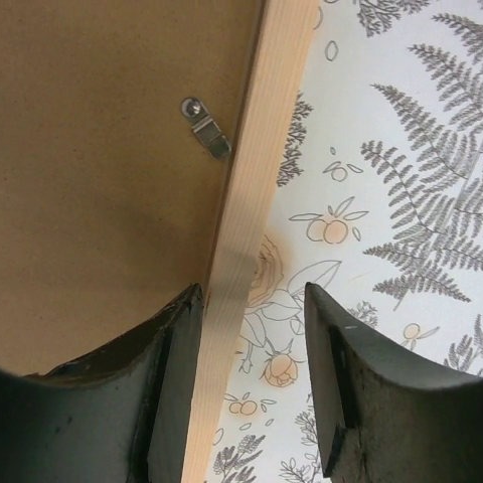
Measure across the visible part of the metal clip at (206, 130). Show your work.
Actual size ≈ 2.2 cm
Endpoints: (185, 100), (224, 156)
Size in pixels = sqrt((224 - 185)^2 + (156 - 100)^2) = 68 px
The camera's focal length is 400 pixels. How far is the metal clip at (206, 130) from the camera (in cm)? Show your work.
Distance = focal length * actual size / size in pixels = 400 * 2.2 / 68 = 12.9 cm
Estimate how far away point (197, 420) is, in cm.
17.2
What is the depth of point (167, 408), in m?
0.09
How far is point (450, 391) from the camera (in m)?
0.04
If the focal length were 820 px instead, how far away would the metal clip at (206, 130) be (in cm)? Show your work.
Distance = focal length * actual size / size in pixels = 820 * 2.2 / 68 = 26.5 cm
